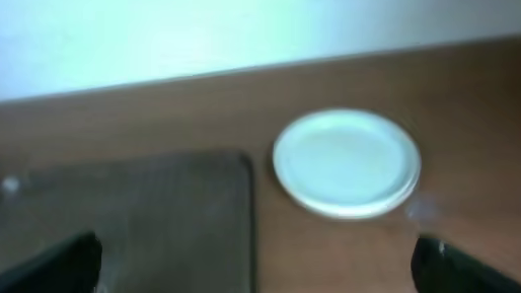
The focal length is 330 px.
<question>Give me the depth of the tray located at (136,221).</question>
<answer>about 42.9 cm</answer>
<question>How far do the fingertips need to slide left or right to match up with the tray located at (136,221)?</question>
<answer>15.6 cm left</answer>
